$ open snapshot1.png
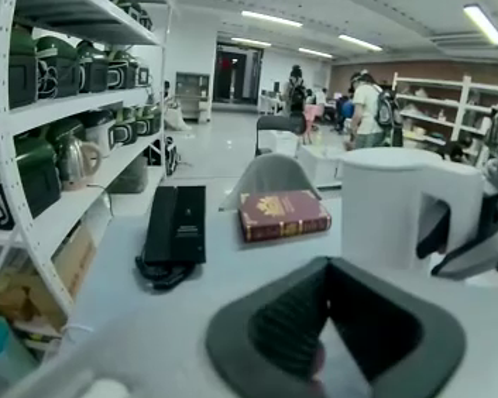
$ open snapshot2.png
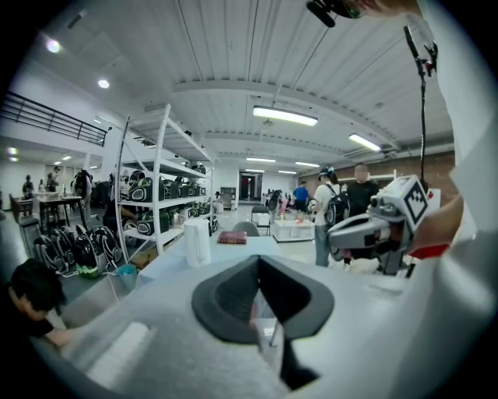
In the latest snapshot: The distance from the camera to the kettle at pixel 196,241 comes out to fifty-three centimetres.
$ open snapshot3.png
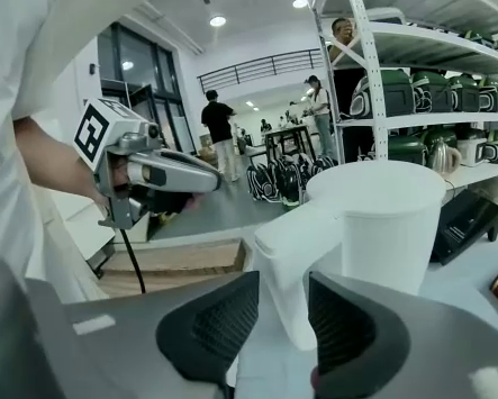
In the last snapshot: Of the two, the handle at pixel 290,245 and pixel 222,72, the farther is pixel 222,72.
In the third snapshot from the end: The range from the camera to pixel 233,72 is four hundred sixty-eight centimetres.
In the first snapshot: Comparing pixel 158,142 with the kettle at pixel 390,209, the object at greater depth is pixel 158,142.
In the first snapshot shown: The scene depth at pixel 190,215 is fifty centimetres.
